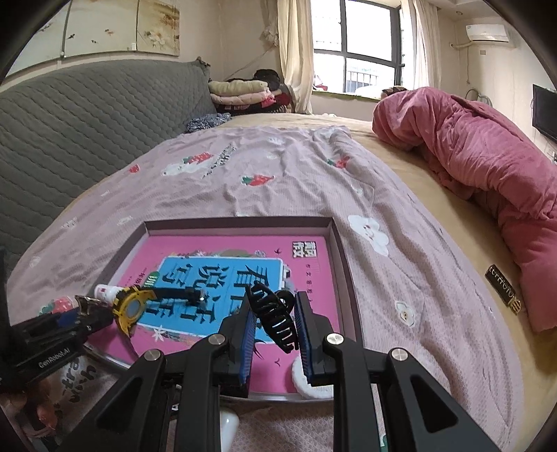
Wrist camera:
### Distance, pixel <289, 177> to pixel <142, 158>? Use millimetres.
Somewhere around 610 mm.

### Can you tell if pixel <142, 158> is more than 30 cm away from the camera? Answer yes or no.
Yes.

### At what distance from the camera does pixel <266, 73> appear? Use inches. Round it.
Pixel <266, 73> sits about 79 in away.

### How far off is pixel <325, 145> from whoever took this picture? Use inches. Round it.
Pixel <325, 145> sits about 26 in away.

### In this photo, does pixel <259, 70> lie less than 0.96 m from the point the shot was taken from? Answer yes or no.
No.

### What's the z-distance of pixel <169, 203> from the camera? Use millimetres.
The depth is 407 mm.

